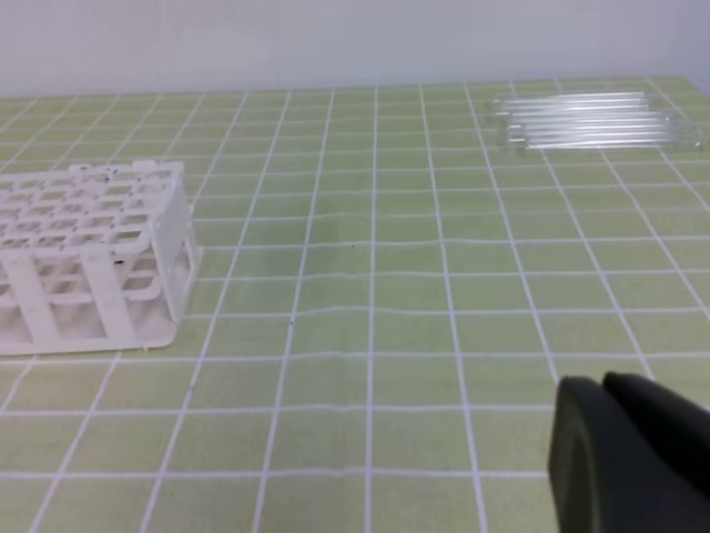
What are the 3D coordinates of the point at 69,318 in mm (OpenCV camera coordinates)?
(-158, 19, 391)

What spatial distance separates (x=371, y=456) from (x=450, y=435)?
3.9cm

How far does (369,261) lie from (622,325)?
15.9 centimetres

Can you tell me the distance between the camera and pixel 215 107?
71.5 cm

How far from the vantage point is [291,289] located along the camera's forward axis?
427 mm

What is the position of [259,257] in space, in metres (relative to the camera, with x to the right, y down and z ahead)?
(-0.058, -0.020, 0.461)

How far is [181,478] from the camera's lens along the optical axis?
305 mm

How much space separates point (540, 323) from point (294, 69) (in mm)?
474

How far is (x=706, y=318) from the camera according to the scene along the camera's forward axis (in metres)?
0.380

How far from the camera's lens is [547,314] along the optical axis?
39.0cm

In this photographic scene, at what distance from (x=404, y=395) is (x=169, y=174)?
0.203 metres

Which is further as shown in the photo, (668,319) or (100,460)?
(668,319)

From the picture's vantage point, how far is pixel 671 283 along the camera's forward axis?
0.409 meters

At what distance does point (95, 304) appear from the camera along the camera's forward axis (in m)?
0.399

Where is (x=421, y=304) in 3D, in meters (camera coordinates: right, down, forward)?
(0.047, 0.011, 0.405)

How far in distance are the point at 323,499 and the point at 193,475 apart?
61 millimetres

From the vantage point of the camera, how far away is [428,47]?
72.5 cm

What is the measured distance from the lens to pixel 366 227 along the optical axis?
48.7cm

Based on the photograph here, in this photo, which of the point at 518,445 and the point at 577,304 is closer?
the point at 518,445

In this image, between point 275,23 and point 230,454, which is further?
point 275,23

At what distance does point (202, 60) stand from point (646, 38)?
1.544 feet

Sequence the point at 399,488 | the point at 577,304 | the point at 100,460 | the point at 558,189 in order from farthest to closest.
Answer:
the point at 558,189, the point at 577,304, the point at 100,460, the point at 399,488

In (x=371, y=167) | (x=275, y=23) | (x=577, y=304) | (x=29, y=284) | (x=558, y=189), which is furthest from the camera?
(x=275, y=23)
